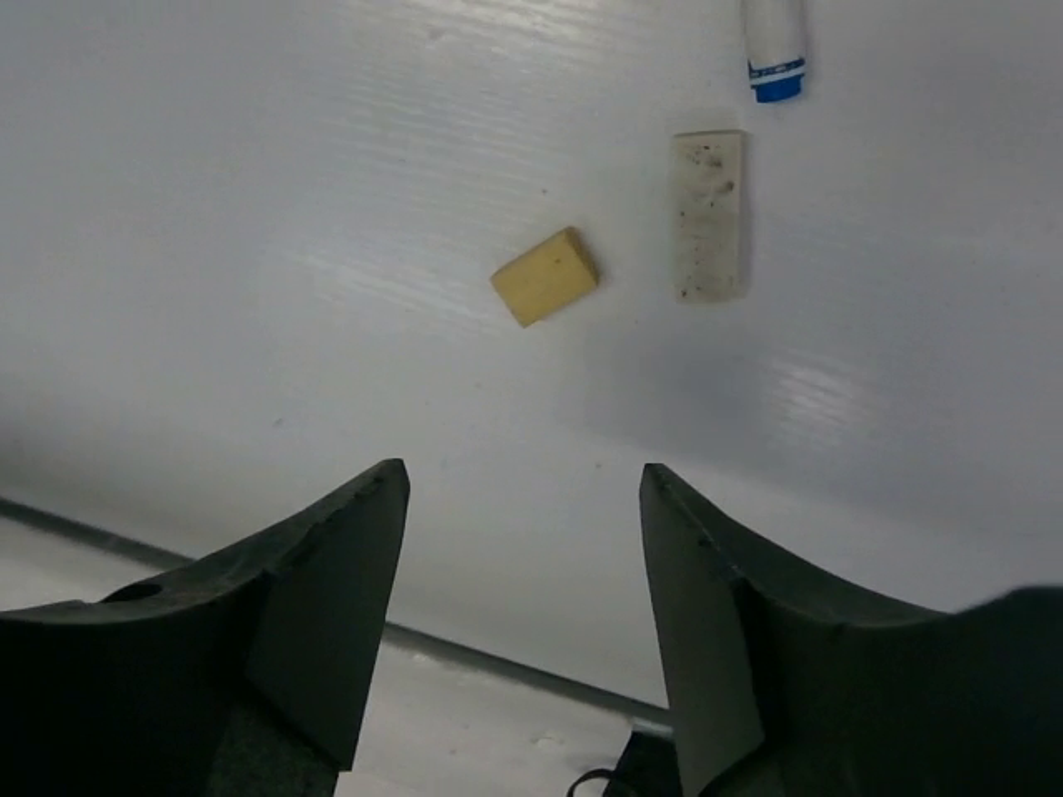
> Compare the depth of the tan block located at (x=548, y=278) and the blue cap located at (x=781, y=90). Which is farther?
The tan block
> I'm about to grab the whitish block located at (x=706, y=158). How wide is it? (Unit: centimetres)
2.1 cm
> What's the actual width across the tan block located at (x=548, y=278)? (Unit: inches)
0.9 in
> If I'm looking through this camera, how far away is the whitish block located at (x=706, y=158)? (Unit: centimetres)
20.1 cm
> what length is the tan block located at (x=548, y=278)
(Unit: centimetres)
3.4 cm
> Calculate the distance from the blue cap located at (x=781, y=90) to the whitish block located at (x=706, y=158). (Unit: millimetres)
28 mm
